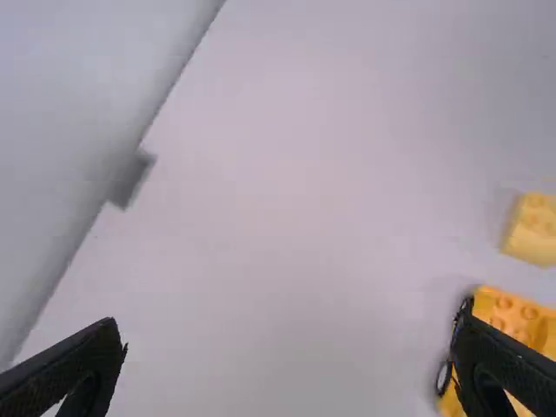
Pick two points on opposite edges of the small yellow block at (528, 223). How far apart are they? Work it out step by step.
Physical size ≈ 5.3 cm
Opposite edges: (528, 192), (528, 262)
Apparent size = 262 − 192 = 70 px
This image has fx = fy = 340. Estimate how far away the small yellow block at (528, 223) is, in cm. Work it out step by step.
Distance from the camera = focal length × physical size ÷ apparent size = 340 × 5.3 ÷ 70 = 25.7 cm
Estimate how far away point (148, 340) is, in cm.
31.0
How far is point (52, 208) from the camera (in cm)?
33.9
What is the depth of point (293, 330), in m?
0.283
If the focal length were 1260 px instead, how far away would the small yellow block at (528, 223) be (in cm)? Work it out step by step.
Distance from the camera = focal length × physical size ÷ apparent size = 1260 × 5.3 ÷ 70 = 95.4 cm
